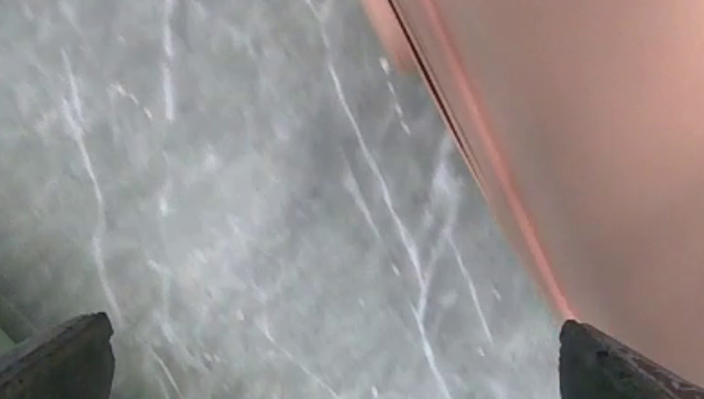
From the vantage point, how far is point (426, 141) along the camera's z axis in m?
0.364

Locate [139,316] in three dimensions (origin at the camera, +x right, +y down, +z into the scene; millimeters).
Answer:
(-103, 58, 379)

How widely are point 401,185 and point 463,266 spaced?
4.9cm

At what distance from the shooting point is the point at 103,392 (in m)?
0.150

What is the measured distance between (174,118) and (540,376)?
21.5cm

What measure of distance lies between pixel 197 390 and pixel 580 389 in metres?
0.283

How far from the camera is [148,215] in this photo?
37.3cm

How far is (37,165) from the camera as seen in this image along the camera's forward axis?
0.371 meters

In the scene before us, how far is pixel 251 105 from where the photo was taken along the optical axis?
0.364 meters

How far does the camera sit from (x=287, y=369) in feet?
1.248

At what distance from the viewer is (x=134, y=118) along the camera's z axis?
367 millimetres

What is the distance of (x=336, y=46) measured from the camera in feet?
1.180

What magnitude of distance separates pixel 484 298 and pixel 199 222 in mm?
141

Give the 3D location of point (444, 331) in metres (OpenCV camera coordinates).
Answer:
(0.045, 0.064, 0.376)

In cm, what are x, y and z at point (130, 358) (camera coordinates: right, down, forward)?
(-10.9, 7.9, 38.2)

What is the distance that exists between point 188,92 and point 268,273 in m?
0.092

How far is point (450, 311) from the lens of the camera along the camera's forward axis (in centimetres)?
37.4

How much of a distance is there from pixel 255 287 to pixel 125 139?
0.303 feet
